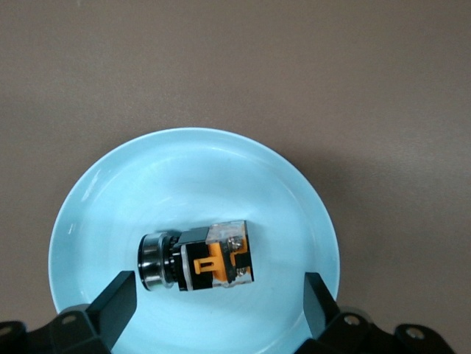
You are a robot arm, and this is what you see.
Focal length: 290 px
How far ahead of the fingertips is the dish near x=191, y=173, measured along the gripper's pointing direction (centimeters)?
3.0 centimeters
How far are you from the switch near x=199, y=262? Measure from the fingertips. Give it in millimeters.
19 millimeters
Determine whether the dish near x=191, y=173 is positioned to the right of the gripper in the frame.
no
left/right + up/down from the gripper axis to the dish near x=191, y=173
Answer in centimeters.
left 2.0 centimeters, up 6.4 centimeters
